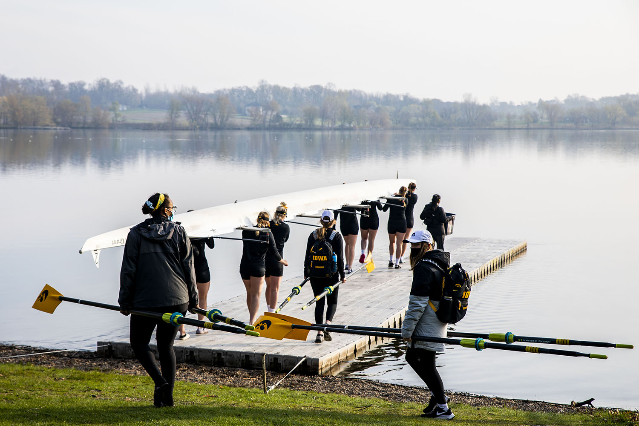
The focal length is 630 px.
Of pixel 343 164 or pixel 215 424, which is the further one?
pixel 343 164

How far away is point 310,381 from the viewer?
8.57 m

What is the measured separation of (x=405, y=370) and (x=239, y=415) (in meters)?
4.40

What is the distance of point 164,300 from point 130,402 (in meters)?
1.60

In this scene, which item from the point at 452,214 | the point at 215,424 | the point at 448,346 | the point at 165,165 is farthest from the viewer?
the point at 165,165

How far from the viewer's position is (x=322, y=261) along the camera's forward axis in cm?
891

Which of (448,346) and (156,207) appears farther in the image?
(448,346)

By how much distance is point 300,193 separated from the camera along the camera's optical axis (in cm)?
1628

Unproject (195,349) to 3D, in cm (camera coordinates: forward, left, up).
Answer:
(924, 182, -202)

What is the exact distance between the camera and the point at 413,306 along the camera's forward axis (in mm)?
5977

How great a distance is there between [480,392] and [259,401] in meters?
3.84

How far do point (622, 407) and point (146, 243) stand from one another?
7.18m

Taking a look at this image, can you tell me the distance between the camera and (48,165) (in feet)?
158

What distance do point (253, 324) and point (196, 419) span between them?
3.58 meters

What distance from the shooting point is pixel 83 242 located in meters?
21.7

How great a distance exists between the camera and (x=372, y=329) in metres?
6.36

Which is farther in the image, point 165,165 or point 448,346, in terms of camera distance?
point 165,165

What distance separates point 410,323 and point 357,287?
7.43 meters

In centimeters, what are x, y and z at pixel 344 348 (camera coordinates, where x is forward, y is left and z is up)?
(959, -39, -208)

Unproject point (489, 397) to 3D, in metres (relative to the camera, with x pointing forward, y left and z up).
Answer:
(8.57, -2.32, -2.52)

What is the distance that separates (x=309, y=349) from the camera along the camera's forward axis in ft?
30.4

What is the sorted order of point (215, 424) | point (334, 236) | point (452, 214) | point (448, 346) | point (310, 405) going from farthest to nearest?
point (452, 214)
point (448, 346)
point (334, 236)
point (310, 405)
point (215, 424)

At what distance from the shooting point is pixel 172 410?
19.2 ft
